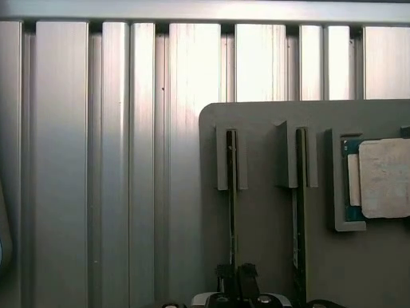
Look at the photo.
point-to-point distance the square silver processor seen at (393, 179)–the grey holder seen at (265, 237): 8 cm
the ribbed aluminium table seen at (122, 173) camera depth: 19 cm
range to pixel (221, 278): 13 cm
